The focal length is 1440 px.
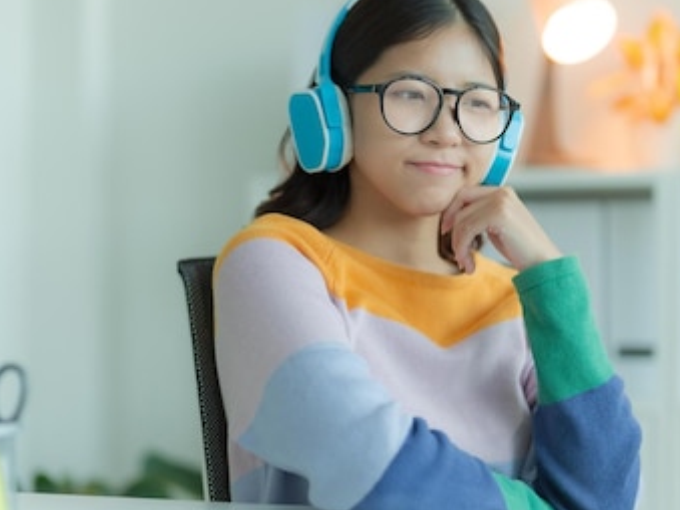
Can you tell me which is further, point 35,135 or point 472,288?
point 35,135

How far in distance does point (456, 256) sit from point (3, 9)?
82.3 inches

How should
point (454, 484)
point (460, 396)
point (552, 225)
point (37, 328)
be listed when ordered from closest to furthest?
point (454, 484)
point (460, 396)
point (552, 225)
point (37, 328)

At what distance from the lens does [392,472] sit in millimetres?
1164

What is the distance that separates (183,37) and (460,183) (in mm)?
2020

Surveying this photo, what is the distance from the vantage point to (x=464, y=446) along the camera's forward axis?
1.40 meters

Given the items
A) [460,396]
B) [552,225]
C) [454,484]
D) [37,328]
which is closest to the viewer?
[454,484]

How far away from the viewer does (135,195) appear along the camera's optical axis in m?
3.44

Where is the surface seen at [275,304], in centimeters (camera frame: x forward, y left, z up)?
(130, 6, -4)

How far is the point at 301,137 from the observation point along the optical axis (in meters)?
1.48

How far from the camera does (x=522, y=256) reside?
142 cm

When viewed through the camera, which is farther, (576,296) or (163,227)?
(163,227)

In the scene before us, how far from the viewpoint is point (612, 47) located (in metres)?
3.06

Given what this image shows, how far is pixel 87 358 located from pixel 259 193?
25.8 inches

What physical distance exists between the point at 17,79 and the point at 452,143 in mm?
2114

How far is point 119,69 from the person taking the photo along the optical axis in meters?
3.46

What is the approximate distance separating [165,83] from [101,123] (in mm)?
184

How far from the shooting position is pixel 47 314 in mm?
3393

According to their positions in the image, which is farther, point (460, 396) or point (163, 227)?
point (163, 227)

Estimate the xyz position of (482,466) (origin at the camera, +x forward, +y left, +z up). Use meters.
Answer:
(1.26, -0.12, -0.18)

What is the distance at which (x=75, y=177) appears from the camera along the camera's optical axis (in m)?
3.40

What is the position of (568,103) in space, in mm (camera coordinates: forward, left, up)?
(3089, -490, 324)

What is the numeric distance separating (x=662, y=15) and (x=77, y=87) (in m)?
1.35
